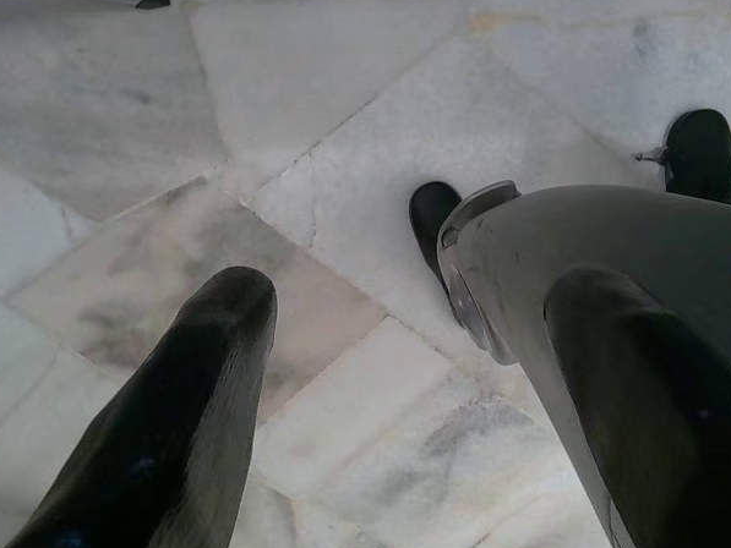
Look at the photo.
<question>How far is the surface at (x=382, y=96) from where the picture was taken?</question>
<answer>564 mm</answer>
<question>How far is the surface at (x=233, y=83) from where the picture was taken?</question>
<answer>568 mm</answer>
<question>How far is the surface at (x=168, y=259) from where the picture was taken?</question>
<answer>620 mm</answer>
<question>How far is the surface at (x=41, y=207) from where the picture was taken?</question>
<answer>615 mm</answer>
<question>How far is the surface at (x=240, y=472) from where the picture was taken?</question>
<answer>82 mm</answer>
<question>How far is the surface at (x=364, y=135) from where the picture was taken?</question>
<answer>575 mm</answer>
